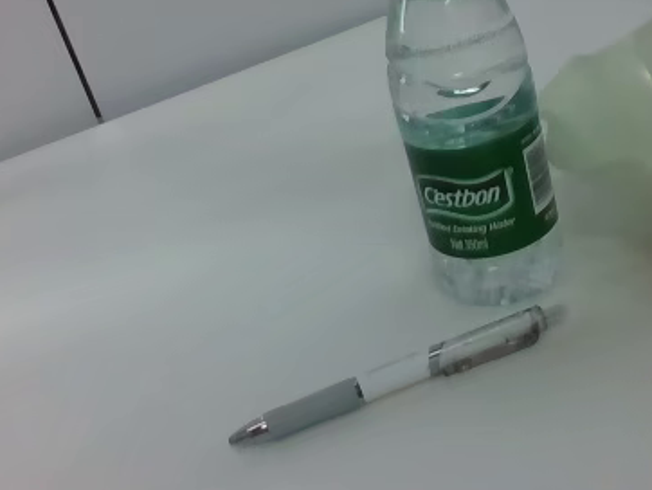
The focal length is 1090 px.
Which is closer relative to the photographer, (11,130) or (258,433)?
(258,433)

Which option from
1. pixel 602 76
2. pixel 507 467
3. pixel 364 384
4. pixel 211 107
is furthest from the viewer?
pixel 211 107

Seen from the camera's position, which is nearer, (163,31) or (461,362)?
(461,362)

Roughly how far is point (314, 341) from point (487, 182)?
0.376 feet

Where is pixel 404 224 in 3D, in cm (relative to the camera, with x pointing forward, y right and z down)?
(58.0, 4.2, -1.1)

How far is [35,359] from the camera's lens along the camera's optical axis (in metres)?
0.561

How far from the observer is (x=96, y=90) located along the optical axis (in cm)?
86.4

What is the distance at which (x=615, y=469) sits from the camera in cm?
37.9

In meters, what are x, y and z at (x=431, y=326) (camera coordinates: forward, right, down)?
(0.487, 0.047, 0.037)

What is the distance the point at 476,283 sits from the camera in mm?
482

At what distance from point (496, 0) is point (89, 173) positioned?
1.344ft

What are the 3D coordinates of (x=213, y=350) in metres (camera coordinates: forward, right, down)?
(0.522, -0.053, 0.050)

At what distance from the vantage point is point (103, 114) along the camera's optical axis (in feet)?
2.870

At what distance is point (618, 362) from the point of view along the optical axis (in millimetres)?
429

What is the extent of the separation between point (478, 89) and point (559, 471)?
0.153 metres

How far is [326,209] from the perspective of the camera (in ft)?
2.038

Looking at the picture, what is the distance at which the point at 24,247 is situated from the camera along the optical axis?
68.4 cm

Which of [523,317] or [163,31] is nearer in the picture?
[523,317]

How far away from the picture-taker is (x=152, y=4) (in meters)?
0.851

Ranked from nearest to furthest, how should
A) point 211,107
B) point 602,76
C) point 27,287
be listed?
point 602,76, point 27,287, point 211,107

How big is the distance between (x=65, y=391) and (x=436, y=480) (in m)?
0.205

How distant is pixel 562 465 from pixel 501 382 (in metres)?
0.057

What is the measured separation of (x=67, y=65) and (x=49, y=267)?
25.0 centimetres
